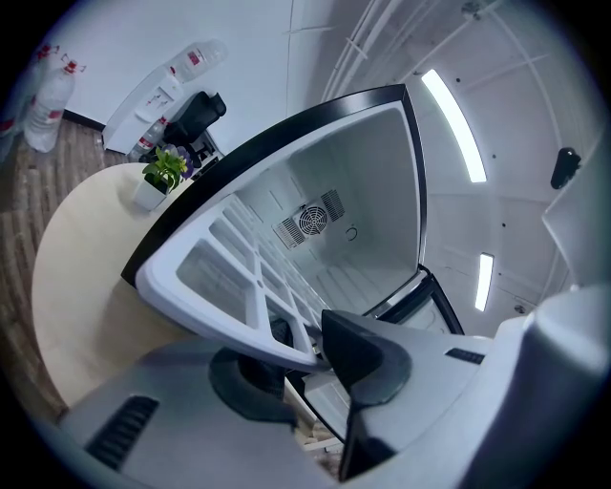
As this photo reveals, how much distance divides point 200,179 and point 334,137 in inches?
12.26

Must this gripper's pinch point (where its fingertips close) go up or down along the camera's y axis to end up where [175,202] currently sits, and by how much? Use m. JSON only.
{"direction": "up", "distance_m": 0.092}

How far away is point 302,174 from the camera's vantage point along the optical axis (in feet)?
1.092

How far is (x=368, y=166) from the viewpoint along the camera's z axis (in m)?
0.262

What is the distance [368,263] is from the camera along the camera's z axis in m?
0.416

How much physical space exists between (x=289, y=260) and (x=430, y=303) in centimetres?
40.9

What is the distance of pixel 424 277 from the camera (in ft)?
1.024

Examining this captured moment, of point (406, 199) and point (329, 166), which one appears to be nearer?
point (406, 199)

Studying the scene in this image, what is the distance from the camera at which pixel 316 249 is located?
454mm

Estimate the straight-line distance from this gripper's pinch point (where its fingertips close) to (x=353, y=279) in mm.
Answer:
328

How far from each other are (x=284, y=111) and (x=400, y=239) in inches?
130.21

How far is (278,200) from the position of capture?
1.138 ft

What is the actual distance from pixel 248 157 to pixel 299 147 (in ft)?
0.160

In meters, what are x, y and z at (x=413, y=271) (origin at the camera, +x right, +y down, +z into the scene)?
(0.284, 0.073, 0.324)

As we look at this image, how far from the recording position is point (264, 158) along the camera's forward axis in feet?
0.391

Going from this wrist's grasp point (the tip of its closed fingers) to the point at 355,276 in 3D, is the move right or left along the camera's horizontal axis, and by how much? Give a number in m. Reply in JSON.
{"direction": "right", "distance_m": 0.140}

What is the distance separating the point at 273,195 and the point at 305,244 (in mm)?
171

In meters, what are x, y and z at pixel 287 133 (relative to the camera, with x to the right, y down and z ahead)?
(-0.017, -0.103, 0.114)

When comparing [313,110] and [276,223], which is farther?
[276,223]

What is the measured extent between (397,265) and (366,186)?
0.751 feet

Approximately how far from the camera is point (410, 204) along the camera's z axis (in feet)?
0.732

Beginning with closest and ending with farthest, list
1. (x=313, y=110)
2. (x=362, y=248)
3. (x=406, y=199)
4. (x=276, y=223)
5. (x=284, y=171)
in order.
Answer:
1. (x=313, y=110)
2. (x=406, y=199)
3. (x=284, y=171)
4. (x=276, y=223)
5. (x=362, y=248)

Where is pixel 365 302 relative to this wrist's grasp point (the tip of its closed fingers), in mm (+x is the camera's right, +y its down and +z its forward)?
(145, 98, 232)

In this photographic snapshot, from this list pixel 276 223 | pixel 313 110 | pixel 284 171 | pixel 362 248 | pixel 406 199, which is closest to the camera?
pixel 313 110

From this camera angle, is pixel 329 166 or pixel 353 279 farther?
pixel 353 279

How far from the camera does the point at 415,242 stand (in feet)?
0.870

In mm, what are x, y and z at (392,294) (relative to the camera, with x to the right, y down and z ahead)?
(226, 132, 331)
